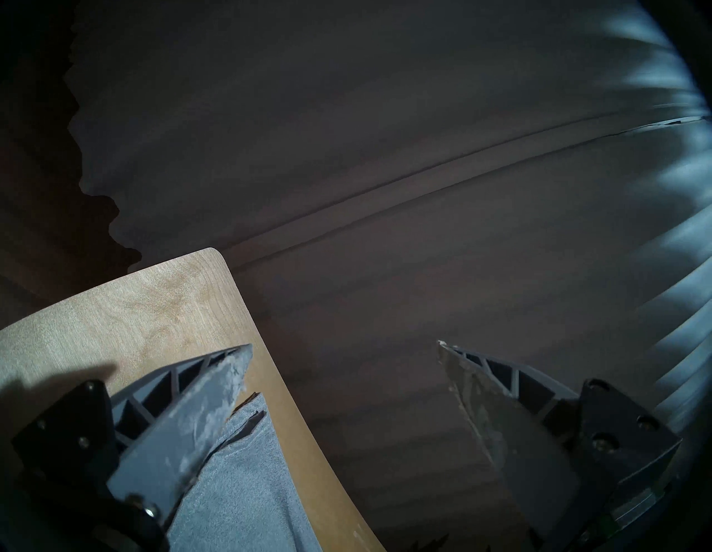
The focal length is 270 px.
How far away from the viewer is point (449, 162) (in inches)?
28.37

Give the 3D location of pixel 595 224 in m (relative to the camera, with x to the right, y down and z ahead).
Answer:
(0.768, -0.158, 0.736)

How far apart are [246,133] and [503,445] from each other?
0.88m

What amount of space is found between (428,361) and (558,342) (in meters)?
0.46

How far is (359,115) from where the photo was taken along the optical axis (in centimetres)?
70.2

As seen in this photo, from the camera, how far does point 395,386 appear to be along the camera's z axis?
0.94 meters

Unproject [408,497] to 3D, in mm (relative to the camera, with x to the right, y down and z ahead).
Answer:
(257, 998, 1078)

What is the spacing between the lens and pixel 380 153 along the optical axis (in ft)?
2.39

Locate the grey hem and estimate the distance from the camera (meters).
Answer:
(238, 482), 0.213 meters

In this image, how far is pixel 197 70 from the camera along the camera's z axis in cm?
68.1

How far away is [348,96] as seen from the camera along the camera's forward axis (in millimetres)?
689

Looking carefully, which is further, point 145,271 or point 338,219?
point 338,219

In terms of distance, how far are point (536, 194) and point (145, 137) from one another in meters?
1.21

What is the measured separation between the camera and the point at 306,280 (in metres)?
0.86

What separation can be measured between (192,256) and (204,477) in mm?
201

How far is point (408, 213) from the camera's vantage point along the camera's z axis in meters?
0.77

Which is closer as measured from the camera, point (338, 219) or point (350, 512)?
point (350, 512)

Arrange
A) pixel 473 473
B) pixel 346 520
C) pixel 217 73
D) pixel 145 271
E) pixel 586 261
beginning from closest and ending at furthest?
pixel 145 271, pixel 346 520, pixel 217 73, pixel 586 261, pixel 473 473
